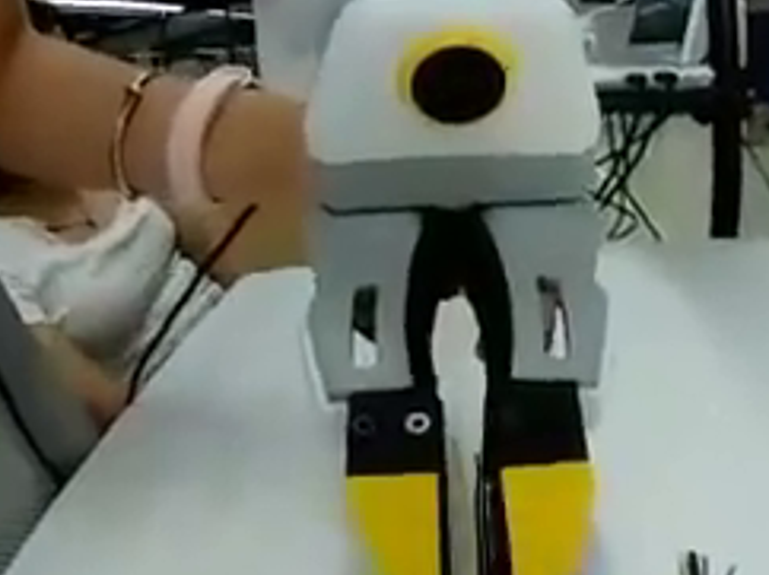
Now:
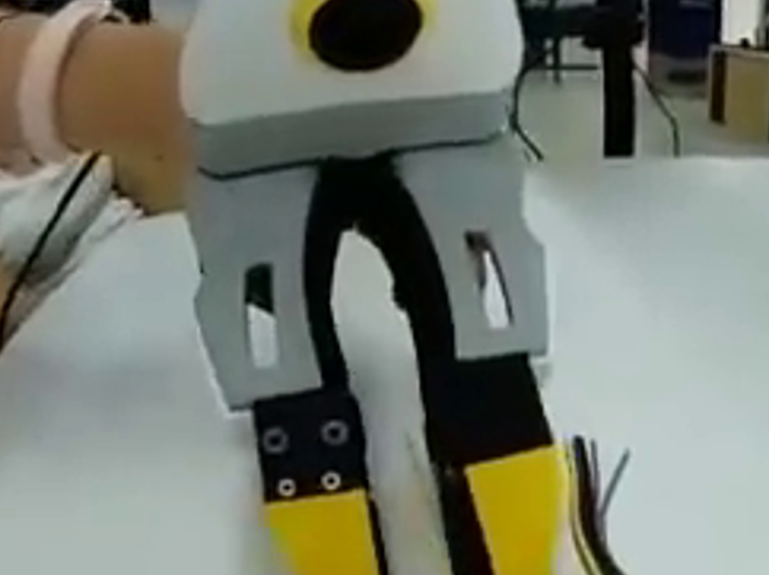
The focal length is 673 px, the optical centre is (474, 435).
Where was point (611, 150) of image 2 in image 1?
[717, 231]
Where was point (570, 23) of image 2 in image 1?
[683, 103]
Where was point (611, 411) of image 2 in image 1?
[717, 520]
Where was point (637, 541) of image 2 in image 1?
out of view
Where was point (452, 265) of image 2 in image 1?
moved
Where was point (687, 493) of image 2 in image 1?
out of view
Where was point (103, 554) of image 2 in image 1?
out of view
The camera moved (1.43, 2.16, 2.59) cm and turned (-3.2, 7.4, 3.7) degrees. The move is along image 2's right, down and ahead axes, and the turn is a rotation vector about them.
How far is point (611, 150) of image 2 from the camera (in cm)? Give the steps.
In image 1: (717, 231)
Lens distortion: too large to triangulate
Depth ≈ 69.8 cm
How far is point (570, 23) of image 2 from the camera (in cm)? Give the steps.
In image 1: (683, 103)
Lens distortion: too large to triangulate
Depth ≈ 49.3 cm
